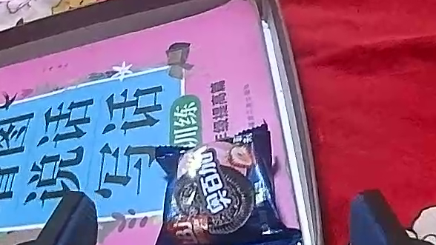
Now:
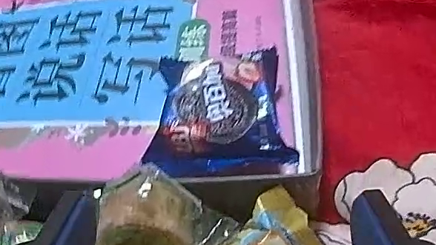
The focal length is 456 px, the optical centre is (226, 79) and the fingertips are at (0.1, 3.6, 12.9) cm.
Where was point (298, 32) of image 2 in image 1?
[287, 98]
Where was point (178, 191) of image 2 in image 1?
out of view
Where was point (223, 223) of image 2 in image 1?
out of view
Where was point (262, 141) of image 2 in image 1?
[263, 227]
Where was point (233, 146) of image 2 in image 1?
[237, 235]
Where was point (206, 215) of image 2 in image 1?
out of view
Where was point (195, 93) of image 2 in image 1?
[193, 184]
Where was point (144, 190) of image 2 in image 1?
out of view
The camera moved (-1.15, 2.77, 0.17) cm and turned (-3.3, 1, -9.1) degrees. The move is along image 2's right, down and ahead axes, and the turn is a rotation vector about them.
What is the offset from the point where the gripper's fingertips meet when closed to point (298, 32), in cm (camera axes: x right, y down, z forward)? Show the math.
In image 1: (287, 98)
Lens distortion: small
With the camera's turn undone = (287, 98) rotated by (3.3, -1, 9.1) degrees = (277, 81)
Parallax in y = 81 - 32 = 49 px
Pixels from centre = 81 - 79 = 2 px
Depth = (focal length × move down - pixels from centre × move ahead) / parallax = (456 × 2.77 - 2 × 0.17) / 49 = (1263.12 - 0.34) / 49 = 1262.78 / 49 = 25.8 cm
Right of the camera = (x - centre x) × depth / focal length = (298 - 226) × 25.8 / 456 = 4.1 cm
Down from the camera = (y - centre y) × depth / focal length = (32 - 79) × 25.8 / 456 = -2.7 cm
Offset = (right, down, depth) - fingertips = (4.1, -2.7, 25.8) - (0.1, 3.6, 12.9) = (4.0, -6.3, 12.9) cm
Would the fingertips close on that exact spot? no
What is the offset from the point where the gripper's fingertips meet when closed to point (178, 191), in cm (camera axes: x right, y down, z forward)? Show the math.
In image 1: out of view, so can't triangulate
Depth by eye ≈ 16.3 cm
Right of the camera = (x - centre x) × depth / focal length = (178 - 226) × 16.3 / 456 = -1.7 cm
Down from the camera = (y - centre y) × depth / focal length = (191 - 79) × 16.3 / 456 = 4.0 cm
Offset = (right, down, depth) - fingertips = (-1.7, 4.0, 16.3) - (0.1, 3.6, 12.9) = (-1.8, 0.4, 3.4) cm
Would the fingertips close on that exact spot? no
